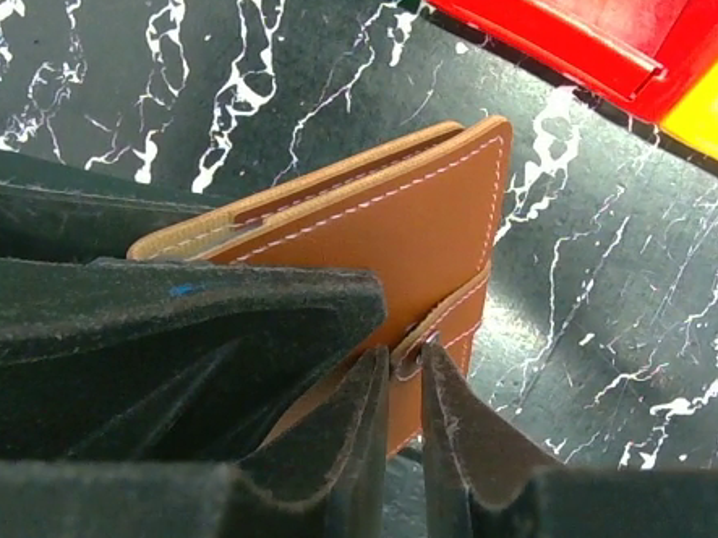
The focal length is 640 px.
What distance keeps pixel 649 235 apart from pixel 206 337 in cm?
27.6

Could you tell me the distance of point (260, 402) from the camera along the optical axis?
11.7cm

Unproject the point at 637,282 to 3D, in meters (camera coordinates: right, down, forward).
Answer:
(0.145, 0.007, 0.319)

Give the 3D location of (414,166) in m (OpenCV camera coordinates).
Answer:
(0.010, -0.019, 0.115)

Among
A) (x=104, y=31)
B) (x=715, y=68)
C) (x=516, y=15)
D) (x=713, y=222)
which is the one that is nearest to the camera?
(x=715, y=68)

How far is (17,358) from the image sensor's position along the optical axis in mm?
68

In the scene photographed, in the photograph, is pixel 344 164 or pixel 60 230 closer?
pixel 60 230

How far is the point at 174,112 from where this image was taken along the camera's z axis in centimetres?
34.8

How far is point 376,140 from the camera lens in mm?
330

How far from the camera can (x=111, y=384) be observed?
9.1cm

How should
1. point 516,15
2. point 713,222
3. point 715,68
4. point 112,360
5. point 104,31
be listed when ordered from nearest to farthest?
point 112,360 < point 715,68 < point 516,15 < point 713,222 < point 104,31

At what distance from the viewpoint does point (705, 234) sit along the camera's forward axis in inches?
12.10

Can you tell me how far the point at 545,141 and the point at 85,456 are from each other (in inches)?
10.74

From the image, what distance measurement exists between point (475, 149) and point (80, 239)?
72mm

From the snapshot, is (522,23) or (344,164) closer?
(344,164)

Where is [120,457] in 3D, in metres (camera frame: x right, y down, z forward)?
(-0.034, 0.027, 0.094)

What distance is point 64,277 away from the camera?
0.079 m

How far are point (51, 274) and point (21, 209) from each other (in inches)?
0.68

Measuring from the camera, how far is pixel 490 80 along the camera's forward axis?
1.027 feet

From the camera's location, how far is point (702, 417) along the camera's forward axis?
1.070 feet

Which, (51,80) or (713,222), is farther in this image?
(51,80)

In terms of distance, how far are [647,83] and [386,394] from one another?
196 millimetres

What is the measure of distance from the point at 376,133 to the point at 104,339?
0.874 ft
